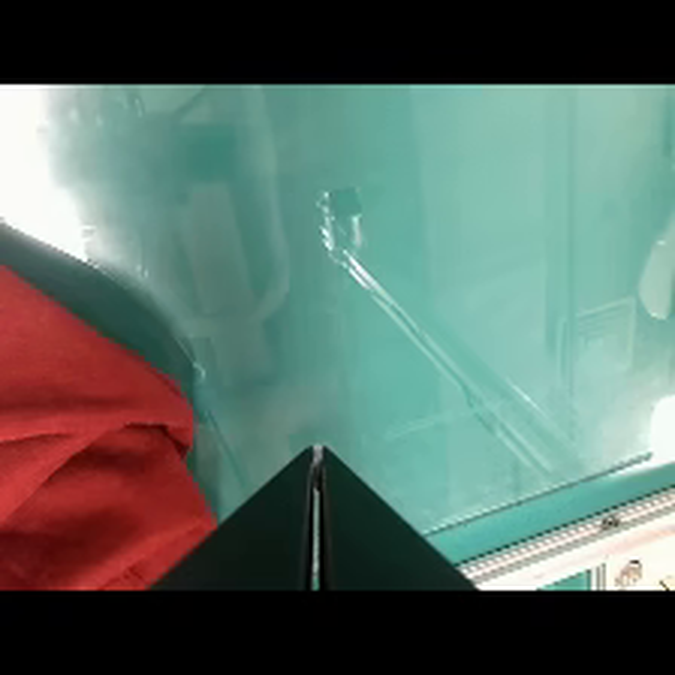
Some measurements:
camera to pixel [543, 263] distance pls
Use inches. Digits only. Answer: 13.7
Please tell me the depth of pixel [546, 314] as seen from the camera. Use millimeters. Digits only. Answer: 361
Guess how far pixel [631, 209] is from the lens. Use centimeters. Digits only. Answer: 34.7
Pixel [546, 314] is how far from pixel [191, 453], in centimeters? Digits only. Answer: 18.7
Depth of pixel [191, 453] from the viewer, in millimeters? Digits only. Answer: 342
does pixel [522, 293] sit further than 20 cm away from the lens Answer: yes
